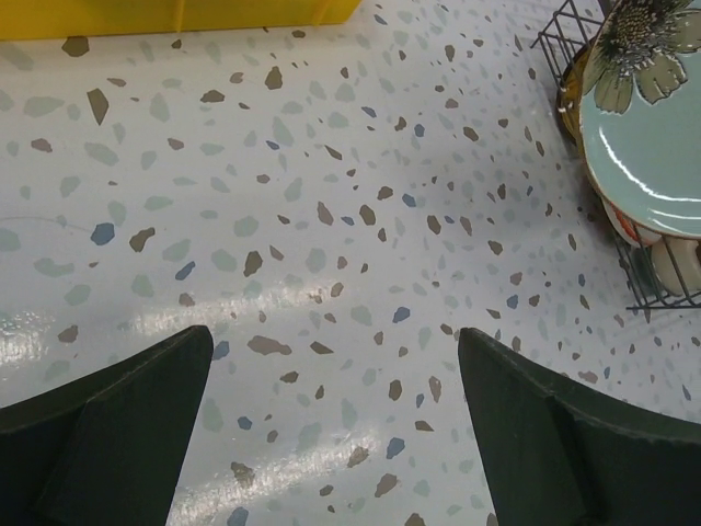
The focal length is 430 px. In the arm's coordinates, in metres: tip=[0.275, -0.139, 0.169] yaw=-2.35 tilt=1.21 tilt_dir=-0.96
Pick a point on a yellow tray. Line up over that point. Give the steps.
Yellow tray: pixel (39, 16)
Going straight down, the gripper lands at: (237, 373)
Gap right in the image ≈ -0.144 m
Gap up in the image ≈ 0.202 m
Image right, in the arm's axes = (cos(yaw), sin(yaw)) = (cos(-2.35), sin(-2.35)) = (-0.703, -0.711)
Image up, in the arm's axes = (-sin(yaw), cos(yaw)) = (0.711, -0.703)
Move = gap right * image right + gap up * image up = -0.144 * (-0.703, -0.711) + 0.202 * (0.711, -0.703) = (0.245, -0.040) m
Target = tip + move = (0.275, -0.139) + (0.245, -0.040) = (0.520, -0.179) m
Distance to move = sqrt(0.245^2 + (-0.040)^2) = 0.248 m
Already lined up (within 0.02 m)? 0.248 >= 0.02, so no
